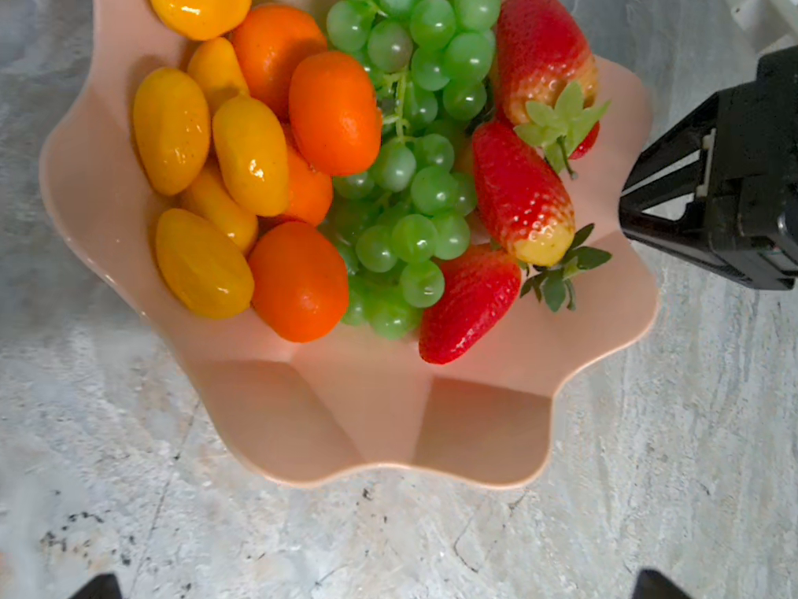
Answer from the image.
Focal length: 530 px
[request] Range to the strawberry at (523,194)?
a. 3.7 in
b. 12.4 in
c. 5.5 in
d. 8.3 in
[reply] d.
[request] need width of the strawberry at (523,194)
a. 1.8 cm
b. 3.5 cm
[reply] b.
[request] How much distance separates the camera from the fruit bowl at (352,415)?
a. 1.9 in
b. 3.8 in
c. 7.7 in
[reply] c.
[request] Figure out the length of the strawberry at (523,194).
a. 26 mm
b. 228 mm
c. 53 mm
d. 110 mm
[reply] c.
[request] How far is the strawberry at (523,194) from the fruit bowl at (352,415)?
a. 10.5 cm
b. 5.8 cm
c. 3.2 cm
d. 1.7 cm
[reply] a.
